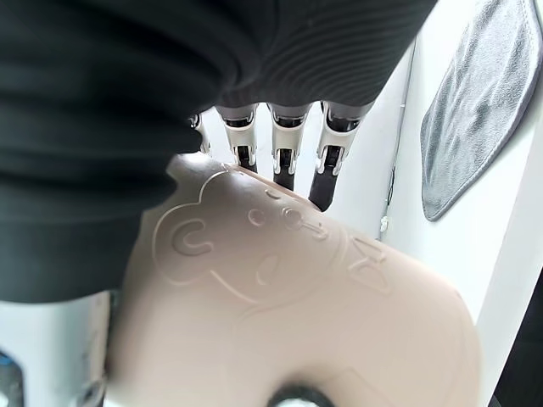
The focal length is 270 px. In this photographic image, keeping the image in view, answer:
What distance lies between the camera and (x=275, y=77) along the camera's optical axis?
7.4 cm

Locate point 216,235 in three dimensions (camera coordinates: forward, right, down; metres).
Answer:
(0.082, -0.013, 0.005)

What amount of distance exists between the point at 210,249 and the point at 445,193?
0.422 metres

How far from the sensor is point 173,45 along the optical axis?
0.047 m

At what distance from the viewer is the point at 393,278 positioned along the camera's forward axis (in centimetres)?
8.0

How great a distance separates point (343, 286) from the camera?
3.00 inches

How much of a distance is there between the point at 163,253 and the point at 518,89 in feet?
1.144

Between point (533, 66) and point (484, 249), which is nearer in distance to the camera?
point (533, 66)

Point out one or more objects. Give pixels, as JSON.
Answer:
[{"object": "embossed bear", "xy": [255, 246]}]

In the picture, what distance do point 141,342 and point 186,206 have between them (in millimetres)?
41

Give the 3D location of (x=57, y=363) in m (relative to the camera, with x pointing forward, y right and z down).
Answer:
(0.058, -0.045, 0.032)

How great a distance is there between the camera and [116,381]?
67mm

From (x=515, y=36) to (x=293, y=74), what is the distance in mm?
341

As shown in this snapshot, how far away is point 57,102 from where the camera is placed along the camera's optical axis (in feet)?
0.140

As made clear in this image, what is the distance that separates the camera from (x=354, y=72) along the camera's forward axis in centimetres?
7.3

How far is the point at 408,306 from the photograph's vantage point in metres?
0.078

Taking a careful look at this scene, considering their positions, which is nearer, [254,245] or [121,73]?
[121,73]

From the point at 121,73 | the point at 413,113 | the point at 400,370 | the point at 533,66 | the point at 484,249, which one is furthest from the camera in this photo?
the point at 413,113
